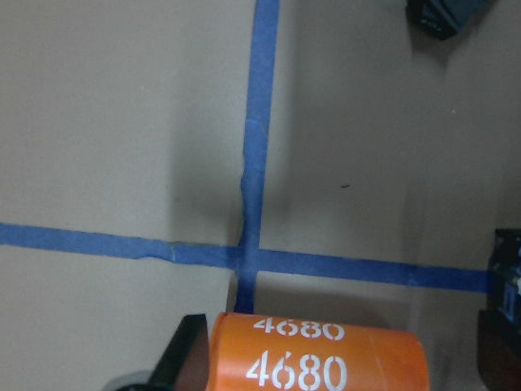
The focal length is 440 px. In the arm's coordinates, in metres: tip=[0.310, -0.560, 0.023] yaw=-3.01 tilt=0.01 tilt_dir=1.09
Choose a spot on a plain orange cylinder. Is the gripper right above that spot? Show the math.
Plain orange cylinder: pixel (269, 353)
Going straight down, the gripper lands at: (334, 287)
Offset right in the picture ~ -0.025 m
Offset up in the picture ~ -0.007 m
Picture right, in the arm's axes = (cos(yaw), sin(yaw)) = (cos(-3.01), sin(-3.01)) = (-0.991, -0.131)
Picture up, in the arm's axes = (-sin(yaw), cos(yaw)) = (0.131, -0.991)
Move = offset right * picture right + offset up * picture up = -0.025 * (-0.991, -0.131) + (-0.007) * (0.131, -0.991) = (0.024, 0.010) m
Goal = tip + move = (0.310, -0.560) + (0.024, 0.010) = (0.334, -0.550) m
Length of the move = sqrt(0.024**2 + 0.010**2) = 0.026 m
Lined up (within 0.02 m)? 0.026 >= 0.02, so no
